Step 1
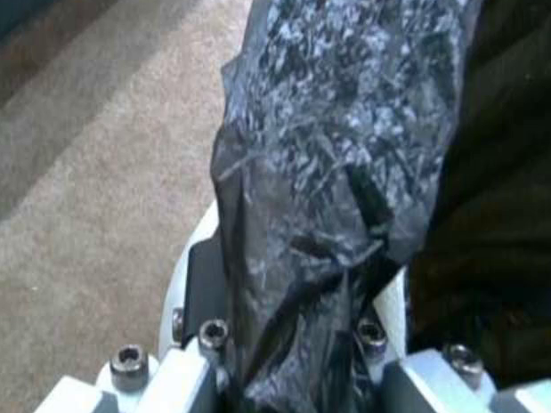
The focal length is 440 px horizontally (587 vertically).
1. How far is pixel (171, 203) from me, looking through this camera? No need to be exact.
Roughly 598 mm.
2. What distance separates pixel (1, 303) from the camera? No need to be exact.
The depth is 464 mm.
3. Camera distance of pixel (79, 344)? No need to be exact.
That's 463 mm.
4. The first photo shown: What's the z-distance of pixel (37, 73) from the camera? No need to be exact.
It's about 676 mm away.
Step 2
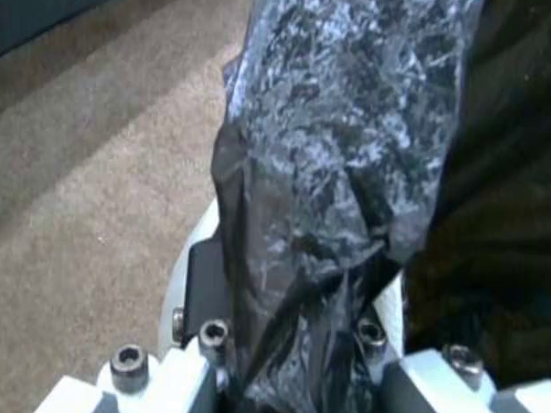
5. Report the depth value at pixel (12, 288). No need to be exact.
It's 453 mm away.
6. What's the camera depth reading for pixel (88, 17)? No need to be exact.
Depth: 719 mm.
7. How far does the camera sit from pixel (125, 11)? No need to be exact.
757 mm from the camera.
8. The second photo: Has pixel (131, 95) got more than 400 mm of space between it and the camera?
yep
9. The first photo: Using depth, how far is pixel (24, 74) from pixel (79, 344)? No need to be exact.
Approximately 391 mm.
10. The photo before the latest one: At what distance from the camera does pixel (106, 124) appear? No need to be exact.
I'd estimate 652 mm.
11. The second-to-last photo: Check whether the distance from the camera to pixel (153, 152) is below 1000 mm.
yep
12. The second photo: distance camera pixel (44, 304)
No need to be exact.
Somewhere near 457 mm.
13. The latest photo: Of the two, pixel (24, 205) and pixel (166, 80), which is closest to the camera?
It's pixel (24, 205).
